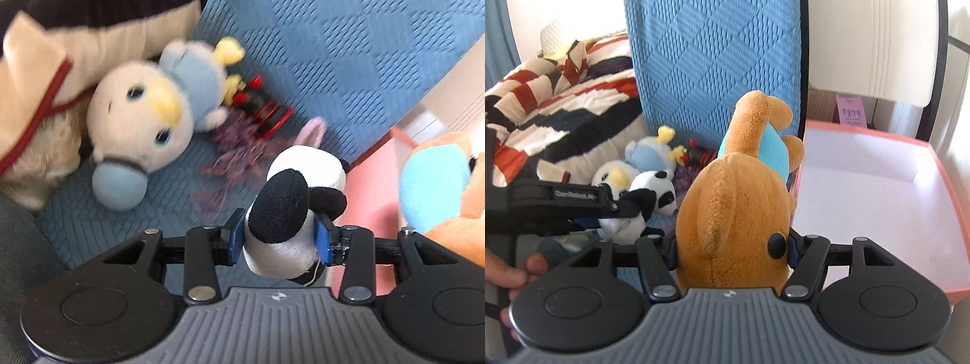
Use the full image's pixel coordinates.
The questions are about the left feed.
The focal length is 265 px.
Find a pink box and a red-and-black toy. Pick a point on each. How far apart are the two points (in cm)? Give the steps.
Pink box: pixel (371, 185), depth ~ 41.2 cm
Red-and-black toy: pixel (266, 108), depth ~ 40.8 cm
Difference in the image plane ~ 20.9 cm
Depth difference = 41.2 - 40.8 = 0.4 cm
Straight-line distance = sqrt(difference in the image plane**2 + depth difference**2) = sqrt(20.9**2 + 0.4**2) = 20.9 cm
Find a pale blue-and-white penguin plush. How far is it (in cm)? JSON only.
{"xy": [146, 118], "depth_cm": 23.7}
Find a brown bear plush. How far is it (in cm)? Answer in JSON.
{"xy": [468, 199], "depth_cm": 17.2}
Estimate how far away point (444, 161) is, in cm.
20.6
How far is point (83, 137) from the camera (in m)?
0.251
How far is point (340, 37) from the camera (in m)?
0.343
